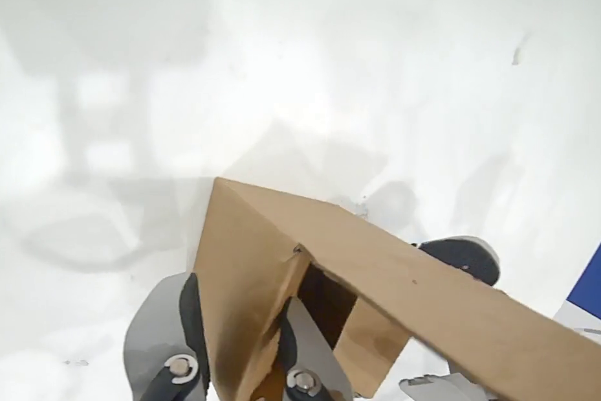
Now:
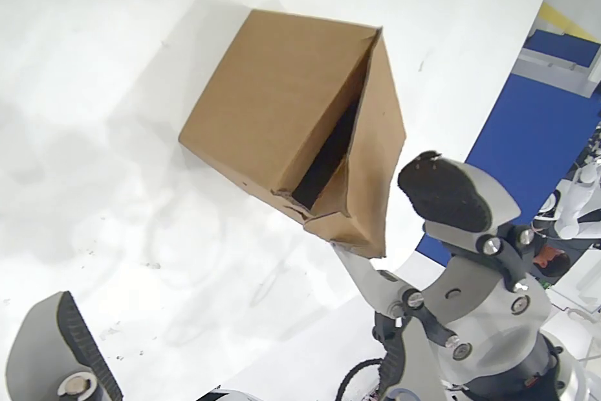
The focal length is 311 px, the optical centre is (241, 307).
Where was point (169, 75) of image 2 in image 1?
[6, 143]
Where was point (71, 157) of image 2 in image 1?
out of view
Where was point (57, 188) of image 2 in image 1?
out of view
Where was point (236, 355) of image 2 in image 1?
out of view
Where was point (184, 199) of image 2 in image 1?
[94, 287]
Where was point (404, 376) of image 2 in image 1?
moved
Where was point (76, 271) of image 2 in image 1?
out of view
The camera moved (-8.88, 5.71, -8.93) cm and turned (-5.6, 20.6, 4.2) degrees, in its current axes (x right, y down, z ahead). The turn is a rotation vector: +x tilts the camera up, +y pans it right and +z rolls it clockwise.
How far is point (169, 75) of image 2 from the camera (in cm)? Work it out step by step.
Same point in image 1: (6, 143)
Lens distortion: too large to triangulate
Estimated depth ≈ 15.6 cm
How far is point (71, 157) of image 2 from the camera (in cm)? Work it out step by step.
Same point in image 1: out of view, so can't triangulate
Estimated depth ≈ 15.0 cm
